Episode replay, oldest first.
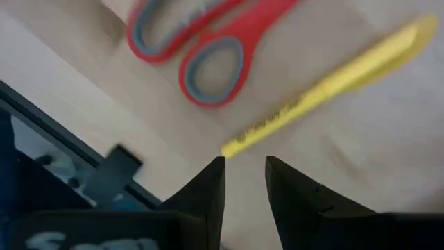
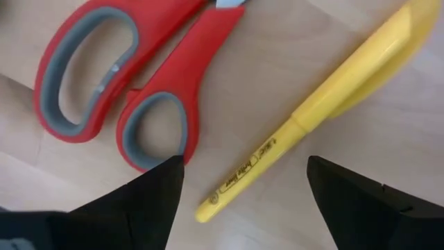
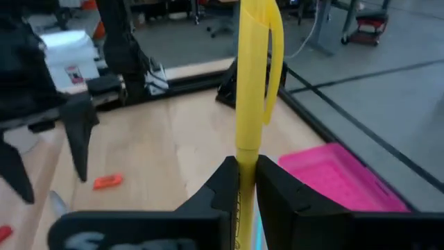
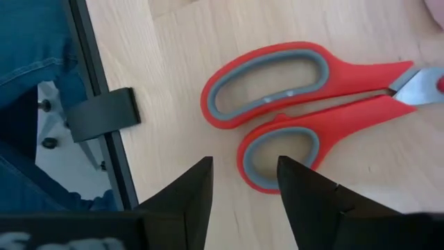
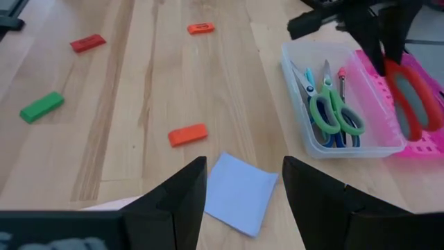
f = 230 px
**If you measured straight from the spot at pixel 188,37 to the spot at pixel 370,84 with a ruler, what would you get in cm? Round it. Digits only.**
32

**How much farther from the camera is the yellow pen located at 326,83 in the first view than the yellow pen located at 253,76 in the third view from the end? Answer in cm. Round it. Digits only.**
5

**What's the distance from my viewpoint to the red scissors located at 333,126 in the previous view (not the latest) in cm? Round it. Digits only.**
11

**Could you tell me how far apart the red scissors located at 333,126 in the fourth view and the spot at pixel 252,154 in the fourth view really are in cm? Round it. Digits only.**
4

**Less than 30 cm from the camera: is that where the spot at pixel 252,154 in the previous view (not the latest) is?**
yes

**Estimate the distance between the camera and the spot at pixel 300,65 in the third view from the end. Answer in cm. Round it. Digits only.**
266

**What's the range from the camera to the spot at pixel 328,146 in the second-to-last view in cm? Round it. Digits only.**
11

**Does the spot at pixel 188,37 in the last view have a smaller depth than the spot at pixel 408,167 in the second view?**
no

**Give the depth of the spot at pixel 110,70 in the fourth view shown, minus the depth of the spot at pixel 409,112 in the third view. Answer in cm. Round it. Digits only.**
-174

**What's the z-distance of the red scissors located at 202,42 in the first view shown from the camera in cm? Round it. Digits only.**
13

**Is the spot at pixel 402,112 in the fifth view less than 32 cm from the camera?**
yes

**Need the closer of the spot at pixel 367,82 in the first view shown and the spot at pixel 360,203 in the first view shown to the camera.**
spot at pixel 367,82 in the first view shown

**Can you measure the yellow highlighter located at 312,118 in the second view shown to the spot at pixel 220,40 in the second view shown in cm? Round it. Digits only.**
5

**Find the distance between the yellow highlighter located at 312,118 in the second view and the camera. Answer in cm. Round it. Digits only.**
9

